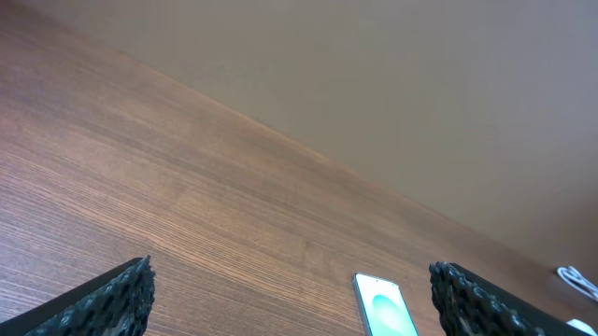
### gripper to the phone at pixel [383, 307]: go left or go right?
right

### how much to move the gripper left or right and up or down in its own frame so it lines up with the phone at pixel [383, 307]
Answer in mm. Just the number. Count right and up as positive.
99, -229

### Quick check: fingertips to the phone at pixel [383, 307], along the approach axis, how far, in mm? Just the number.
175

